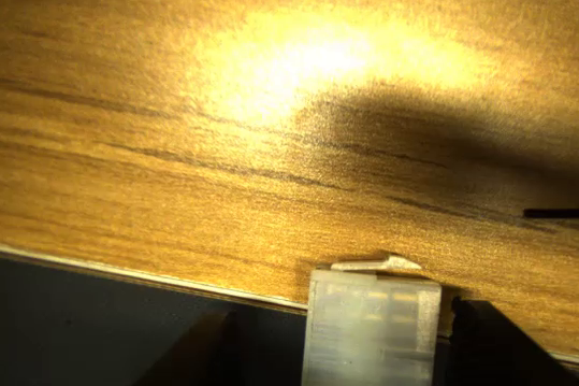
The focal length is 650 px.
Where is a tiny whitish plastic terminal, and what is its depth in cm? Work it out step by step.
Pixel: (371, 330)
Endpoints: (306, 335), (434, 348)
Span in pixels = √((434 − 306)² + (348 − 335)²) = 129 px
Actual span ≈ 2.7 cm
Depth = focal length × actual span / span in pixels = 650 × 2.7 / 129 = 13.6 cm
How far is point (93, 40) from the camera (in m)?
0.136
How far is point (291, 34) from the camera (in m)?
0.135
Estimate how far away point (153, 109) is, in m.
0.138
